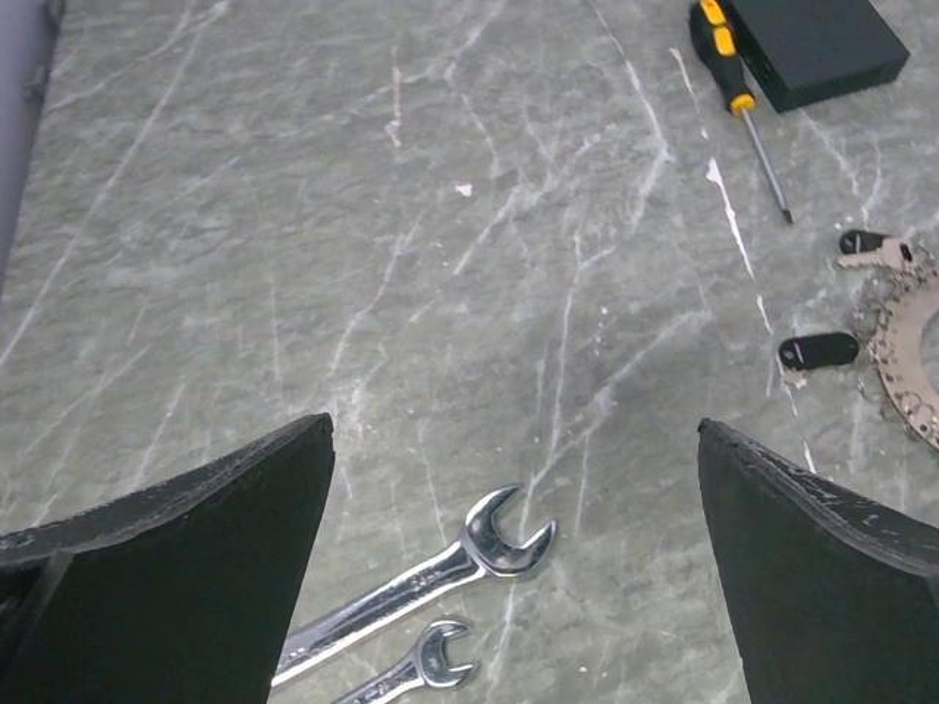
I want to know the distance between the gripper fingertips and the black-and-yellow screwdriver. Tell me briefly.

Roughly 43.6cm.

